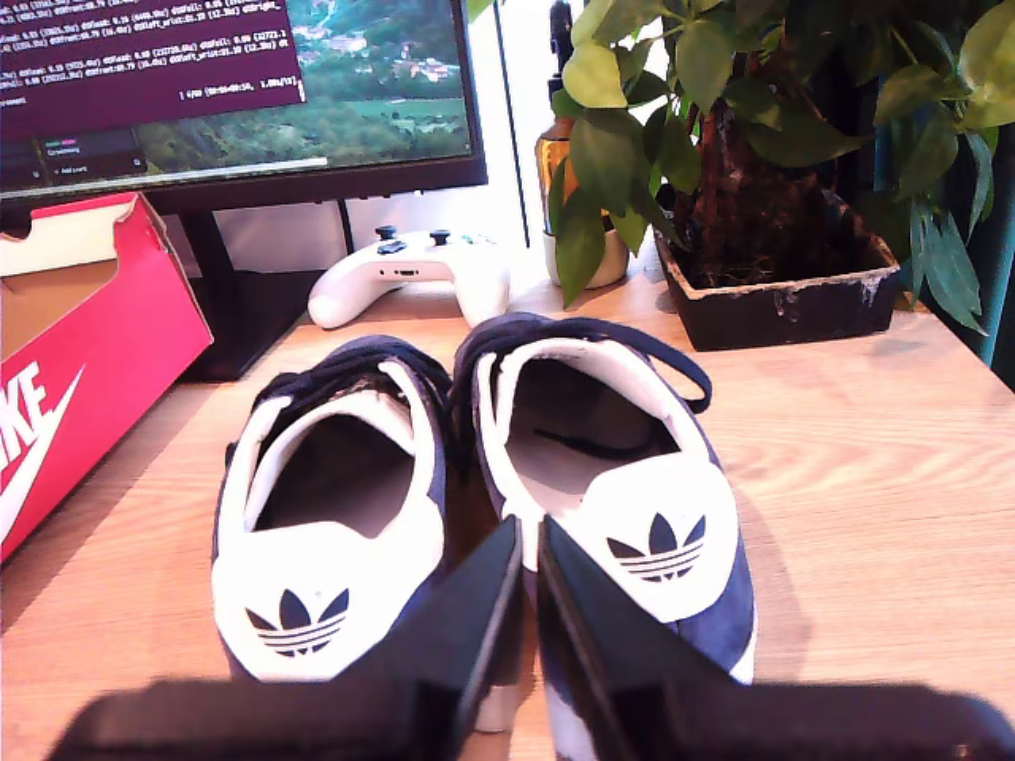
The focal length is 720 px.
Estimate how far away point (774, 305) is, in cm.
42.0
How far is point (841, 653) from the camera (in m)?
0.253
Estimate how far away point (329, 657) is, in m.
0.199
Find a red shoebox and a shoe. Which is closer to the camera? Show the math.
Red shoebox: pixel (103, 325), depth ≈ 41.5 cm
Shoe: pixel (329, 543), depth ≈ 20.4 cm
Compare the depths: 20.4 < 41.5
Closer: shoe
